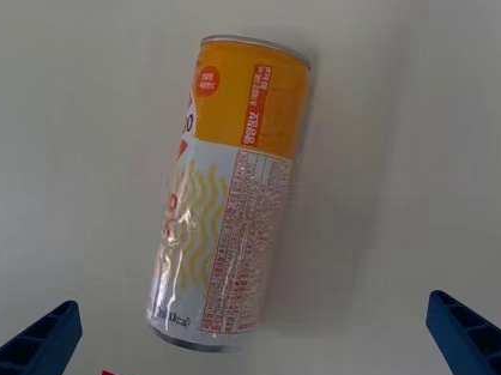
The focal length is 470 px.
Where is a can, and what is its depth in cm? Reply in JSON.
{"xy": [231, 194], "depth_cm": 19.5}
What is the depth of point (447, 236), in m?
0.21
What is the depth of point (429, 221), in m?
0.21
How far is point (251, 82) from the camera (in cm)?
19.4
